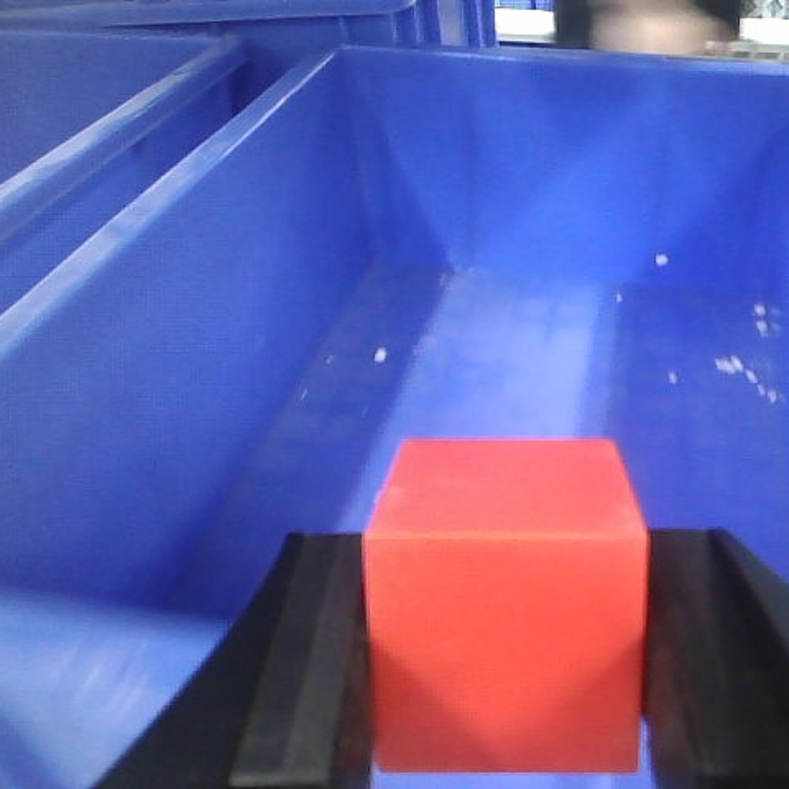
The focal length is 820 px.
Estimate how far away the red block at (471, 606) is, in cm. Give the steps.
Physical size ≈ 3.4 cm
Endpoints: (365, 606), (646, 606)
Size in the image = 646 - 365 = 281 px
Depth = focal length · physical size / size in the image = 820 · 3.4 / 281 = 9.9 cm
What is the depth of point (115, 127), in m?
0.460
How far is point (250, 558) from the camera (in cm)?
42.8
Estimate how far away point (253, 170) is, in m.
0.461
